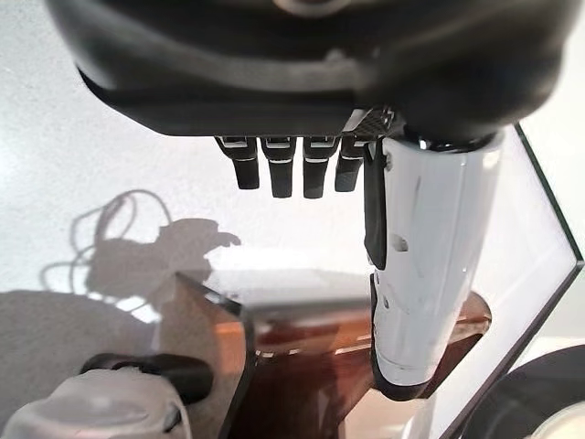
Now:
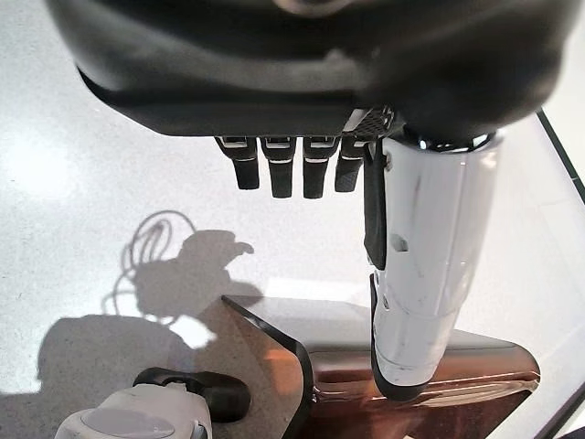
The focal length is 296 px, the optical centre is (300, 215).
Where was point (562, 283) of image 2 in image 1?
[512, 236]
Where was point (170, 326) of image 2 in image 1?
[117, 304]
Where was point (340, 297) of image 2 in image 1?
[303, 263]
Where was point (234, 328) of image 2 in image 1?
[192, 305]
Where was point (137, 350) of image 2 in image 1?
[82, 336]
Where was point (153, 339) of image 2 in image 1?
[99, 323]
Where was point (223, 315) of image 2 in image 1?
[179, 291]
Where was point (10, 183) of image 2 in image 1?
out of view
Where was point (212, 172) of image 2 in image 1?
[153, 138]
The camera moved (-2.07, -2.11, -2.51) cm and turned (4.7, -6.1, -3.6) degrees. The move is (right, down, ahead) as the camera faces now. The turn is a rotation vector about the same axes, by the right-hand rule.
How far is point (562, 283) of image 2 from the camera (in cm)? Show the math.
Match in image 1: (512, 236)
Lens distortion: small
With the camera's turn undone = (512, 236) rotated by (-4.7, 6.1, 3.6) degrees = (564, 279)
Shift in y = 279 − 283 = -4 px, too small to triangulate
Depth by eye ≈ 98.2 cm
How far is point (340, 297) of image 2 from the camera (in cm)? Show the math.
Match in image 1: (303, 263)
Lens distortion: small
With the camera's turn undone = (303, 263) rotated by (-4.7, 6.1, 3.6) degrees = (331, 290)
Shift in x = 331 − 340 = -9 px, too small to triangulate
Depth by eye ≈ 61.6 cm
